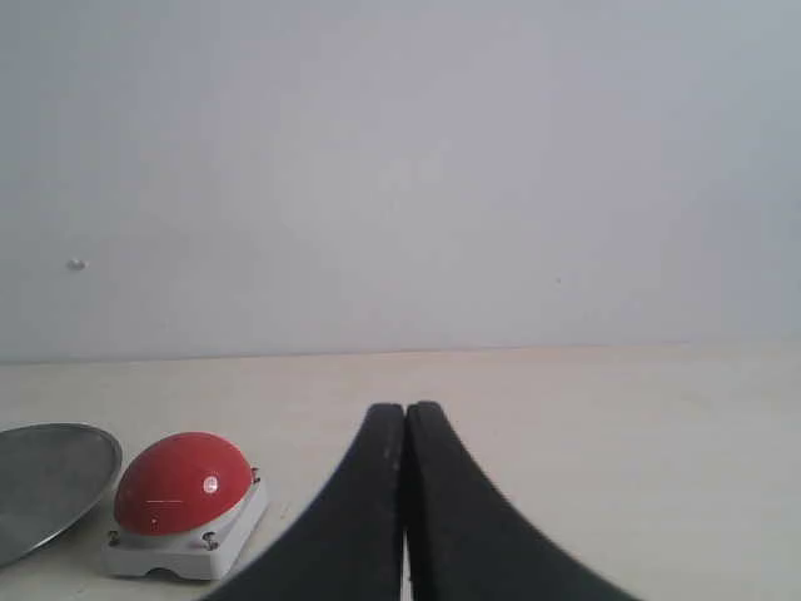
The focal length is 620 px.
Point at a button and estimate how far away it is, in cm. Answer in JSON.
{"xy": [184, 482], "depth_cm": 40.2}
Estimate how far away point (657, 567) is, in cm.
38.5
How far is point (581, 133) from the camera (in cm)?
62.0
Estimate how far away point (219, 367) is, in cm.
70.1
